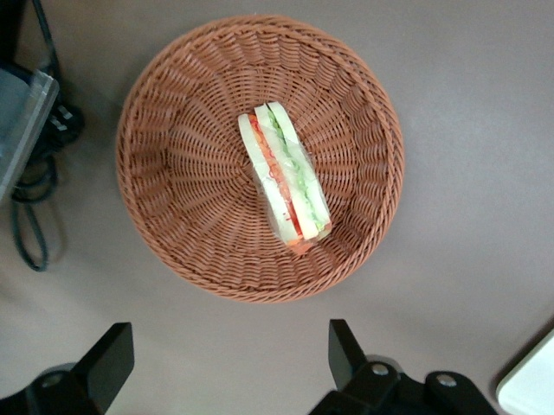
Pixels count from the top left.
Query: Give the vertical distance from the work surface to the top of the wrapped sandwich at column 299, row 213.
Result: 10.7 cm.
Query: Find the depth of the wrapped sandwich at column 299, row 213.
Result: 29.6 cm.
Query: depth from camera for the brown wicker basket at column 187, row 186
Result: 39.1 cm.
